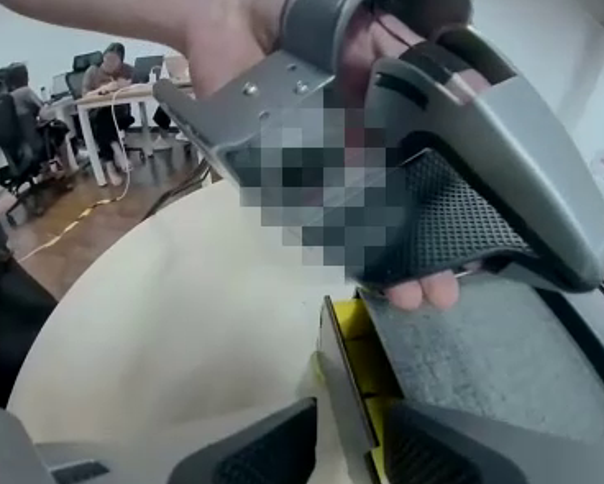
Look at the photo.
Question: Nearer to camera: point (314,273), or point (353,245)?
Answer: Point (353,245)

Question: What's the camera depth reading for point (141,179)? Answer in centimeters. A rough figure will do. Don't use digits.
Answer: Two hundred twenty-three centimetres

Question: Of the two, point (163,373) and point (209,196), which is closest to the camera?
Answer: Point (163,373)

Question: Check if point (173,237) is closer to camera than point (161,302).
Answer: No

